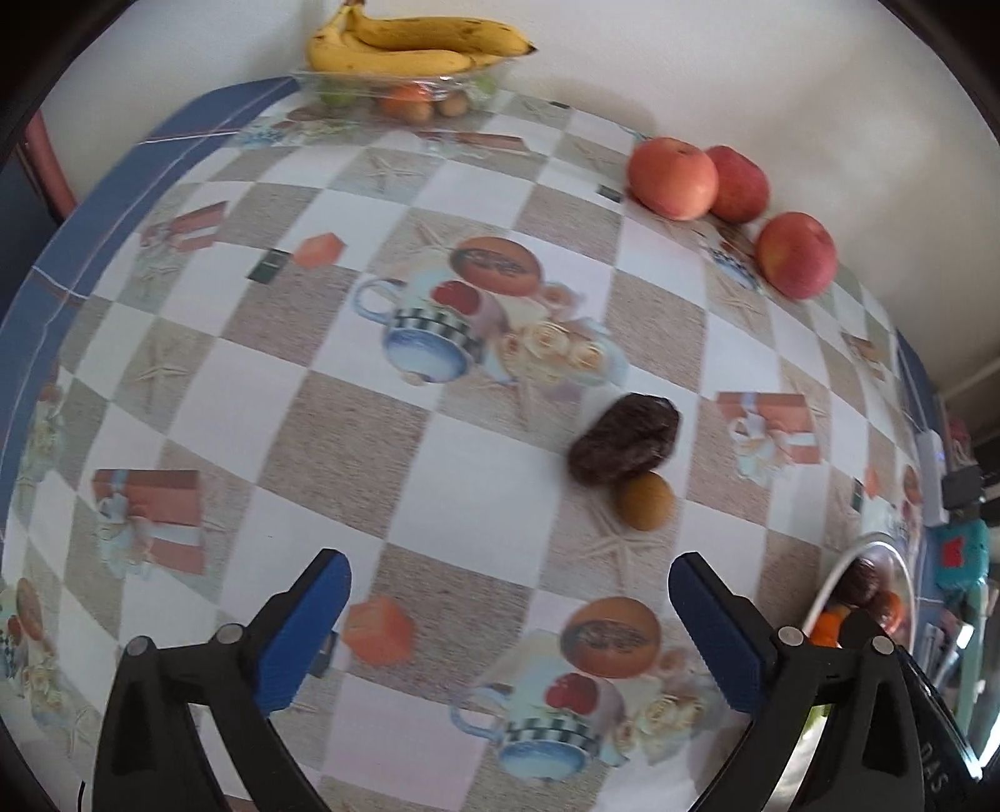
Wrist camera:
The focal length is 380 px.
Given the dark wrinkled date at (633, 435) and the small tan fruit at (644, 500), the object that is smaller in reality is the small tan fruit.
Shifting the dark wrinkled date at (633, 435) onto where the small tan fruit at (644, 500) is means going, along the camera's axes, 0 inches to the right, 1 inch down and 0 inches back.
